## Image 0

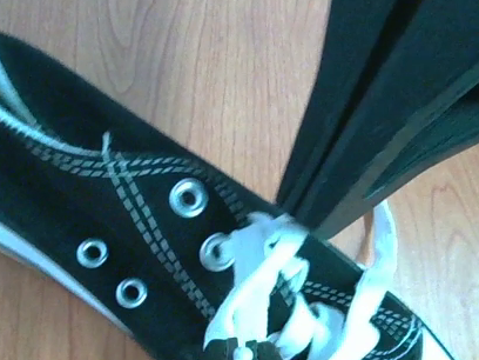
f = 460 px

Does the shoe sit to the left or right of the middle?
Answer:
left
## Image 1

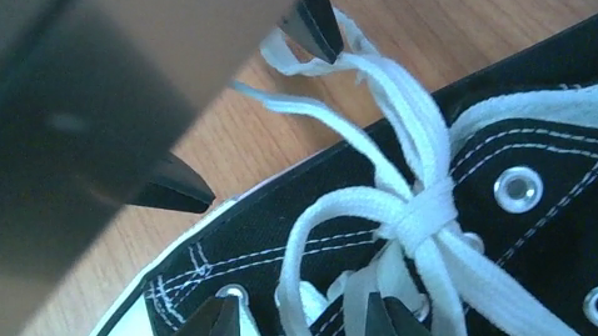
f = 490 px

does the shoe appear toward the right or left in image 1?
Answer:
right
